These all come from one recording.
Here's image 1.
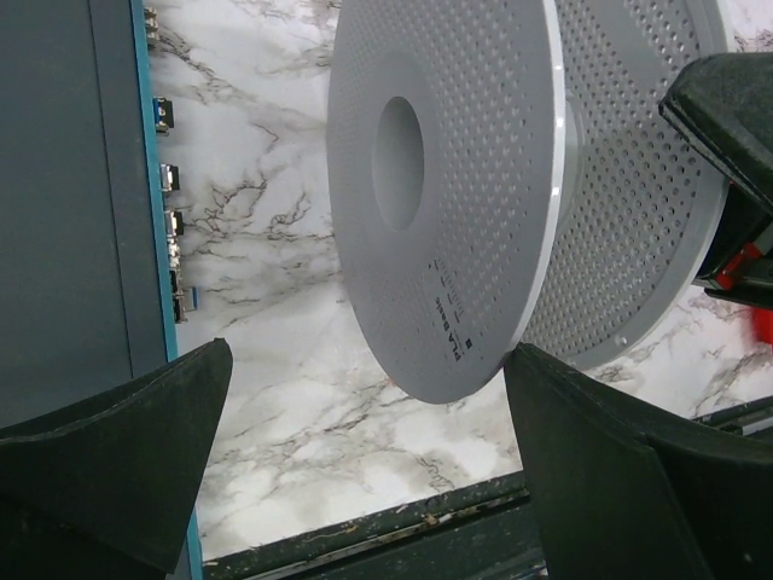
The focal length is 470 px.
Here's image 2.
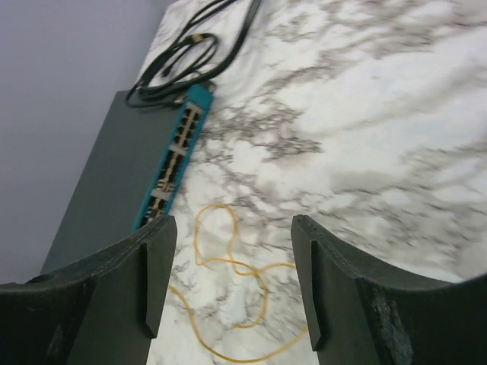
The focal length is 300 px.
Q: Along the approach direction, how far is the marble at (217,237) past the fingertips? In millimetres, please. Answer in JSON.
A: {"value_mm": 94}
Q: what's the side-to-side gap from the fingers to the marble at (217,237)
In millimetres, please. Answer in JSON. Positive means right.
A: {"right_mm": -26}
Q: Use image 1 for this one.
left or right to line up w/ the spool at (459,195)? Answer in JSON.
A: {"value": "right"}
